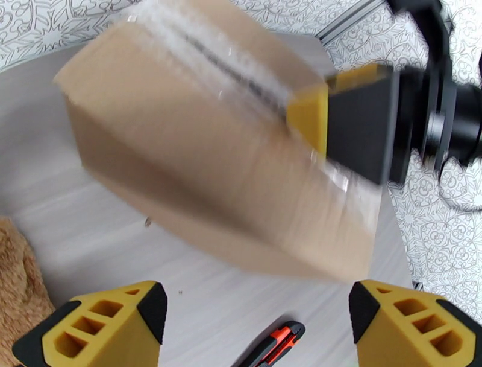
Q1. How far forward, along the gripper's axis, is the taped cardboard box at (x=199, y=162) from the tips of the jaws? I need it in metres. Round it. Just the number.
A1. 0.05

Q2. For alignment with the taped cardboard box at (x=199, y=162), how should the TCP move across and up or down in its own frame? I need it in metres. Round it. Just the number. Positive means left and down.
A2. 0.03, -0.04

